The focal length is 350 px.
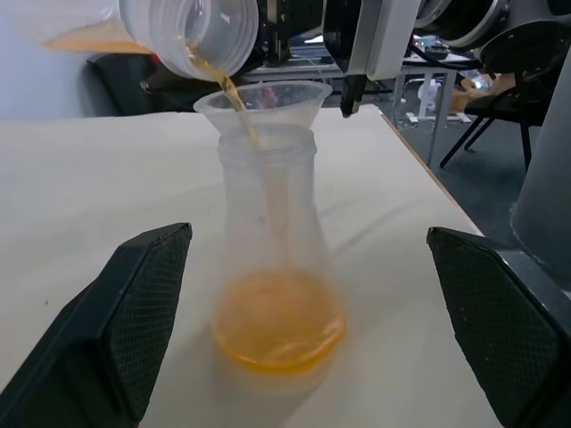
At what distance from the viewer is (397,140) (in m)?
0.50

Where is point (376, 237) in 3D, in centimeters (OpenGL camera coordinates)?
(7.8, -1.8, -30.0)

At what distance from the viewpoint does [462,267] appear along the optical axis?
0.275 ft

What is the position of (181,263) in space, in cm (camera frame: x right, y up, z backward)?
(-2.7, -1.3, -9.4)

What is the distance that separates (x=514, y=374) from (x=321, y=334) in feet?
0.49

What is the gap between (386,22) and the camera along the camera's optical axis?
0.441ft

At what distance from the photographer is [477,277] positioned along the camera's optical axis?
0.08m

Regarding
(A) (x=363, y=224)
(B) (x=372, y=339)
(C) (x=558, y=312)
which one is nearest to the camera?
(C) (x=558, y=312)

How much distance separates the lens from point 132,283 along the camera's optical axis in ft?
0.21

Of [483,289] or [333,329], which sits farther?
[333,329]

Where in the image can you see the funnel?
[263, 99]

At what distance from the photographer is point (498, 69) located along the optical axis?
29.3 centimetres

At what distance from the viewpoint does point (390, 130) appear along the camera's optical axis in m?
0.53

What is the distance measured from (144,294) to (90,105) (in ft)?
3.29

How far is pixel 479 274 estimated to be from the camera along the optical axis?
7.6cm

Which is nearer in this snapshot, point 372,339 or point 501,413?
point 501,413

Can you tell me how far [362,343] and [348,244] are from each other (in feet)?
0.33

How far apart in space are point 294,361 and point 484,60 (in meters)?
0.28
